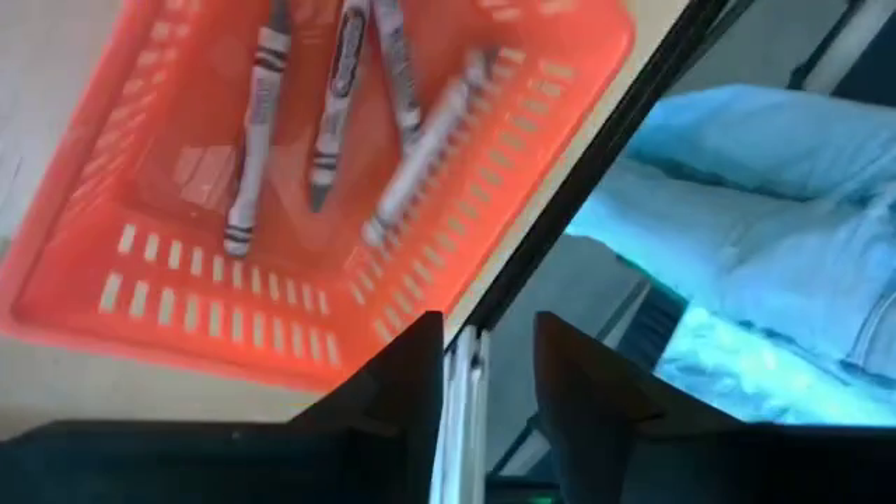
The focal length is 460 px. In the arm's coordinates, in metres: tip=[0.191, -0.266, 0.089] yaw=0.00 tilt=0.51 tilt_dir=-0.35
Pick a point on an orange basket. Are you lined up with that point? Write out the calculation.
Orange basket: pixel (280, 167)
Going straight down, the gripper lands at: (362, 196)
Error right in the image ≈ -0.030 m
Error up in the image ≈ 0.017 m
Image right, in the arm's axes = (cos(yaw), sin(yaw)) = (cos(0.00), sin(0.00)) = (1.000, 0.000)
Image up, in the arm's axes = (-sin(yaw), cos(yaw)) = (0.000, 1.000)
Move = error right × image right + error up × image up = -0.030 × (1.000, 0.000) + 0.017 × (0.000, 1.000) = (-0.030, 0.017) m
New position = tip + move = (0.191, -0.266) + (-0.030, 0.017) = (0.161, -0.249) m
Length of the move = √((-0.030)² + 0.017²) = 0.034 m
Lined up (within 0.02 m)? 0.034 ≥ 0.02, so no
